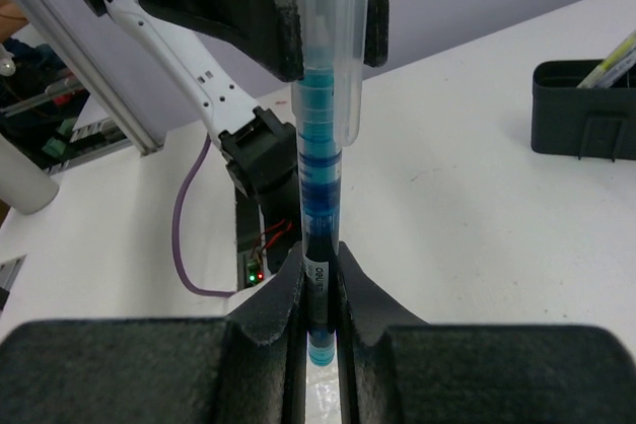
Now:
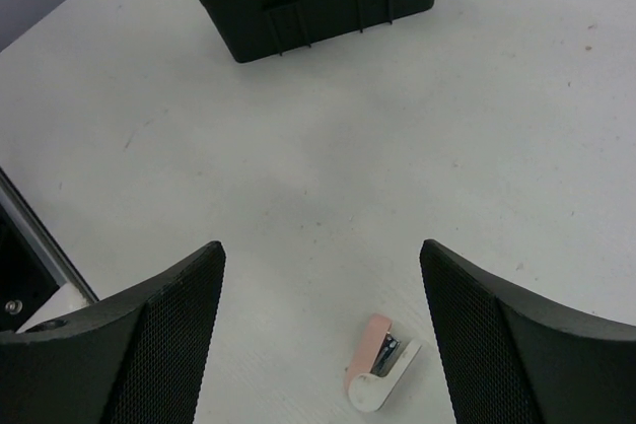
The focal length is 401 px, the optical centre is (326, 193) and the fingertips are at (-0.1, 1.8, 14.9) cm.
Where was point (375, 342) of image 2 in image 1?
out of view
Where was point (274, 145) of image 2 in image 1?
[542, 230]
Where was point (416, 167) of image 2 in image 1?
out of view
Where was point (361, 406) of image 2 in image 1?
out of view
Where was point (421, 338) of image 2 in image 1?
out of view
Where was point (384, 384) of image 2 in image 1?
out of view
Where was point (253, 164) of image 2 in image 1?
[516, 237]
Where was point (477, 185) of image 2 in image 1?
out of view
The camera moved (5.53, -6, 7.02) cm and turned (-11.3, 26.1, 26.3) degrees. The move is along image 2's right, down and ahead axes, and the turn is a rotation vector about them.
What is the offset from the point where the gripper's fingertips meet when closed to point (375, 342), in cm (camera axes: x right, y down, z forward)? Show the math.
Same point in image 1: out of view, so can't triangulate
Depth ≈ 29.5 cm
Right of the camera = (x - centre x) × depth / focal length = (375 - 326) × 29.5 / 401 = 3.6 cm
Down from the camera = (y - centre y) × depth / focal length = (342 - 193) × 29.5 / 401 = 11.0 cm
Offset = (right, down, depth) - fingertips = (3.6, 11.0, 29.5) - (-0.1, 1.8, 14.9) = (3.7, 9.2, 14.6) cm
Between the fingers? no
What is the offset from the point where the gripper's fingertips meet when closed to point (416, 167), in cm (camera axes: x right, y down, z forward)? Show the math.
Same point in image 1: out of view, so can't triangulate
Depth ≈ 36.6 cm
Right of the camera = (x - centre x) × depth / focal length = (416 - 326) × 36.6 / 401 = 8.2 cm
Down from the camera = (y - centre y) × depth / focal length = (167 - 193) × 36.6 / 401 = -2.4 cm
Offset = (right, down, depth) - fingertips = (8.2, -2.4, 36.6) - (-0.1, 1.8, 14.9) = (8.3, -4.2, 21.7) cm
Between the fingers? no
